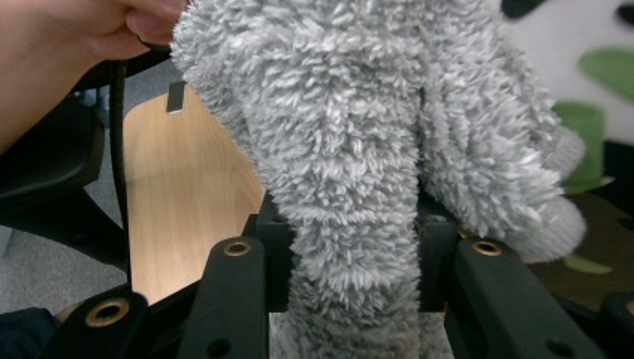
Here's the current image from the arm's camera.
The depth of the grey fluffy cloth at <352, 150> is 6.9 cm.
The depth of point <280, 247> is 7.7 cm.
The depth of point <437, 195> is 8.4 cm.
The depth of point <477, 275> is 6.4 cm.
The depth of point <337, 81> is 6.6 cm.
The depth of point <237, 44> is 6.7 cm.
The image puts point <311, 277> at a depth of 7.5 cm.
